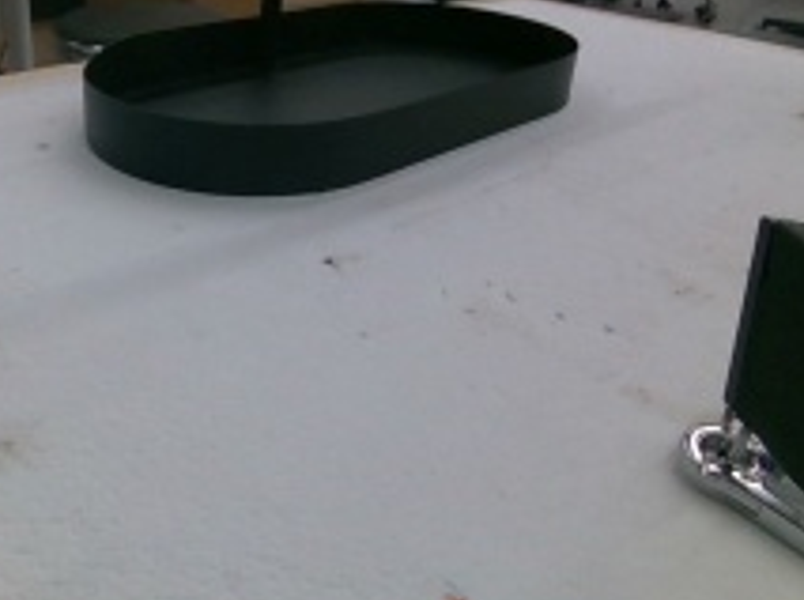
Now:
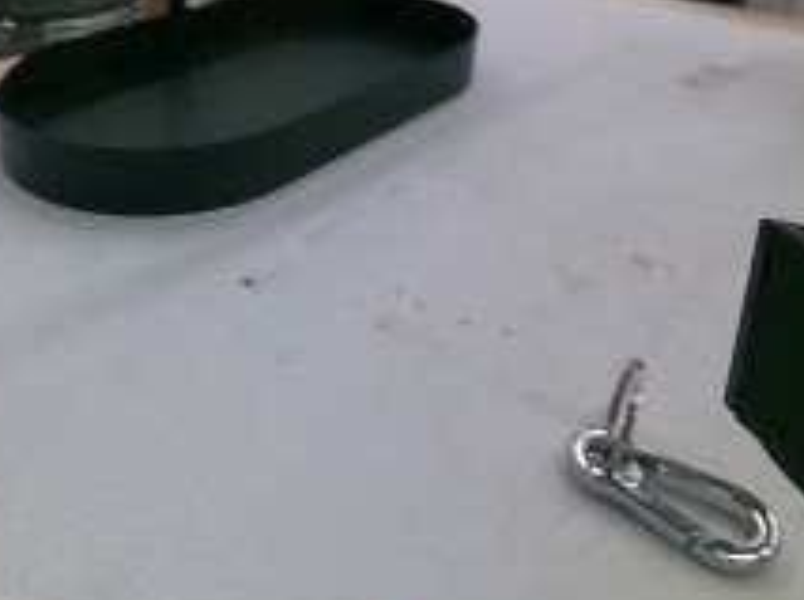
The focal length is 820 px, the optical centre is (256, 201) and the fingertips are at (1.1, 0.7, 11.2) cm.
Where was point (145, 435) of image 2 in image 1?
[215, 392]
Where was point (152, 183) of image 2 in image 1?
[236, 161]
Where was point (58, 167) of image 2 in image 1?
[144, 141]
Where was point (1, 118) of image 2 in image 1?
[92, 94]
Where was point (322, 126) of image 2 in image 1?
[412, 124]
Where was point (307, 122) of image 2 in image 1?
[397, 115]
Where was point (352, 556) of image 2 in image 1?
[434, 528]
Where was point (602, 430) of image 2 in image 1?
[717, 427]
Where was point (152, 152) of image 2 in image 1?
[239, 128]
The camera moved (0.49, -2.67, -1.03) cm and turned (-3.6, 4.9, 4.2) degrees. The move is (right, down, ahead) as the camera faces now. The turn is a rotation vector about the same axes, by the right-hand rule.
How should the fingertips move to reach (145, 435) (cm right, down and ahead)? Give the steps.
Match in image 1: (215, 392)
Lens distortion: small
Without the rotation = (215, 392) rotated by (3.6, -4.9, -4.2) degrees = (157, 345)
Shift in y = 345 - 435 = -90 px
Pixels from centre = 345 - 201 = 144 px
Depth = (focal length * move down - pixels from centre * move ahead) / shift = (820 * (-2.67) - 144 * (-1.03)) / (-90) = (-2189.4 - (-148.32)) / (-90) = -2041.08 / (-90) = 22.7 cm
Right of the camera = (x - centre x) * depth / focal length = (145 - 256) * 22.7 / 820 = -3.1 cm
Down from the camera = (y - centre y) * depth / focal length = (435 - 201) * 22.7 / 820 = 6.5 cm
From the fingertips = (right, down, depth) - fingertips = (-3.1, 6.5, 22.7) - (1.1, 0.7, 11.2) = (-4.2, 5.8, 11.5) cm
Between the fingers? no
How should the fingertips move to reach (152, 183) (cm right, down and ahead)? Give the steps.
Match in image 1: (236, 161)
Lens distortion: small
Without the rotation = (236, 161) rotated by (3.6, -4.9, -4.2) degrees = (160, 113)
Shift in y = 113 - 183 = -70 px
Pixels from centre = 113 - 201 = -88 px
Depth = (focal length * move down - pixels from centre * move ahead) / shift = (820 * (-2.67) - (-88) * (-1.03)) / (-70) = (-2189.4 - 90.64) / (-70) = -2280.04 / (-70) = 32.6 cm
Right of the camera = (x - centre x) * depth / focal length = (152 - 256) * 32.6 / 820 = -4.1 cm
Down from the camera = (y - centre y) * depth / focal length = (183 - 201) * 32.6 / 820 = -0.7 cm
From the fingertips = (right, down, depth) - fingertips = (-4.1, -0.7, 32.6) - (1.1, 0.7, 11.2) = (-5.2, -1.4, 21.4) cm
Between the fingers? no
